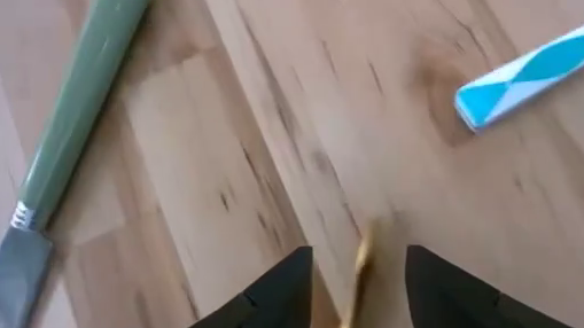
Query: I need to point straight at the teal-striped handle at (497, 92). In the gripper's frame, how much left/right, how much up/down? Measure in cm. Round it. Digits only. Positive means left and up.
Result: [-4, 5]
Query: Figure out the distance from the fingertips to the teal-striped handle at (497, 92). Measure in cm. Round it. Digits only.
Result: 7
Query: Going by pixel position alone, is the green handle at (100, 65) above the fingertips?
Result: yes
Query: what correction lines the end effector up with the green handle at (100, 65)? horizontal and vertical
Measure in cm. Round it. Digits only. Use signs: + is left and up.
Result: [9, 6]
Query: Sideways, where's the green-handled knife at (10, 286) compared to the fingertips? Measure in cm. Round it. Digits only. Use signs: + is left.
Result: 12
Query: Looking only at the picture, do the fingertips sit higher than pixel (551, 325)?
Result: yes
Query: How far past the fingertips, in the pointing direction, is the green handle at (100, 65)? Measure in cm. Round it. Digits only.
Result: 4
